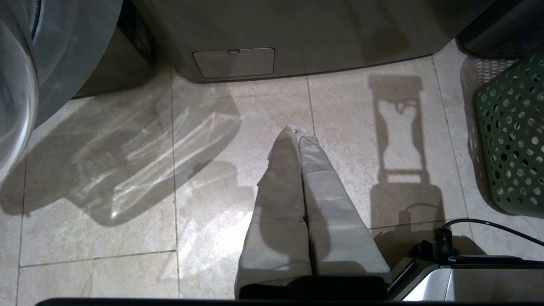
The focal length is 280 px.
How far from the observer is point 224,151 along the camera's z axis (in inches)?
25.29

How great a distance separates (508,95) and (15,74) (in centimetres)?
75.8

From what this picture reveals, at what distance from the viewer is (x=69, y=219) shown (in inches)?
23.73

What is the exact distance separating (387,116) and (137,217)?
24.59 inches

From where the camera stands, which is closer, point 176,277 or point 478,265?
point 478,265

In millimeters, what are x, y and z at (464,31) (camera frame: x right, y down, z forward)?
(468, -304, 672)

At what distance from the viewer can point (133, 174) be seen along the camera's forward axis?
625 mm

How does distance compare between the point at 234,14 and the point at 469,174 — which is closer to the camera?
the point at 234,14

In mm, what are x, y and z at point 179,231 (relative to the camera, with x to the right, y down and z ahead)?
(-205, 165, 605)

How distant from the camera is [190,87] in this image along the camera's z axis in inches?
26.30

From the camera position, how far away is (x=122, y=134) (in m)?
0.641

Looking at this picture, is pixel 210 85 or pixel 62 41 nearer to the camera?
pixel 62 41

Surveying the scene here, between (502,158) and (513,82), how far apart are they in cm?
15.8

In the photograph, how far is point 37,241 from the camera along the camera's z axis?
23.31 inches

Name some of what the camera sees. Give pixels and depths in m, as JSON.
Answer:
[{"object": "basket", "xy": [514, 140], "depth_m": 0.550}]

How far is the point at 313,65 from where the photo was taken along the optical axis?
0.626 m

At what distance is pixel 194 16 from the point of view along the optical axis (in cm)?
43.2

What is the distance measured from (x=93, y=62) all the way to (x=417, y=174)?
65.3cm
